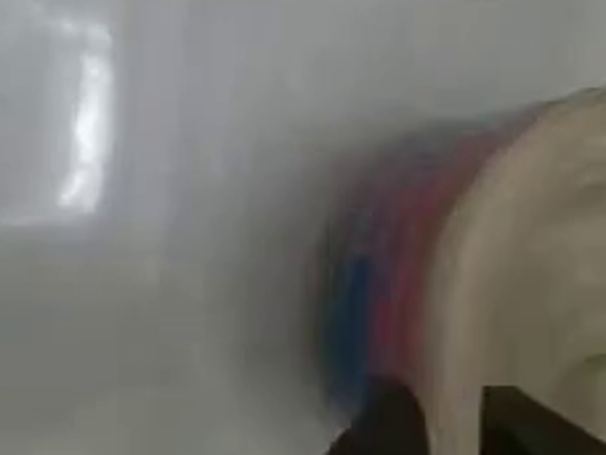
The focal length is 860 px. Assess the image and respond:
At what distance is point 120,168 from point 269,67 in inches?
1.31

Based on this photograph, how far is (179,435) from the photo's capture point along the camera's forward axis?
0.15m

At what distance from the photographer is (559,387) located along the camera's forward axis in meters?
0.13

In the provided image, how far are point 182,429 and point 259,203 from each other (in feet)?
0.14

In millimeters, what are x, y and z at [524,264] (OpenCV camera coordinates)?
(34, 6, 130)

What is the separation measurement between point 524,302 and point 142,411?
0.07m

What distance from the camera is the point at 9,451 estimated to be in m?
0.14

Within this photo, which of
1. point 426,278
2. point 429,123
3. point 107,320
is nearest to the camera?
point 426,278

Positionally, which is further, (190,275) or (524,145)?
(190,275)

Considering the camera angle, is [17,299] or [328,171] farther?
[328,171]

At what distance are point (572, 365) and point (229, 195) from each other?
6.7 centimetres

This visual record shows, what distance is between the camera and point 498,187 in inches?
4.95

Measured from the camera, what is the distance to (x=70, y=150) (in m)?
0.14

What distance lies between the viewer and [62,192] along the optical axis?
0.14 m

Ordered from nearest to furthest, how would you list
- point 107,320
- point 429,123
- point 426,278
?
1. point 426,278
2. point 107,320
3. point 429,123

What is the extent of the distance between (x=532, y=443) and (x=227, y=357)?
0.08 metres

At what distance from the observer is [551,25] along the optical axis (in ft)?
0.63

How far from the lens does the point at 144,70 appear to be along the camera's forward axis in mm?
148

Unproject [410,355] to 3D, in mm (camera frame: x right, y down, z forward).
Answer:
(16, 19, 127)

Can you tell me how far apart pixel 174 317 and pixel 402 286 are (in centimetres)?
4.3

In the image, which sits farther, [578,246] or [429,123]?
[429,123]

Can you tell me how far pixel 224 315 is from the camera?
0.16 metres

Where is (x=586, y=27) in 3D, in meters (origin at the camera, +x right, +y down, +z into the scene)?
(0.067, -0.047, 0.197)
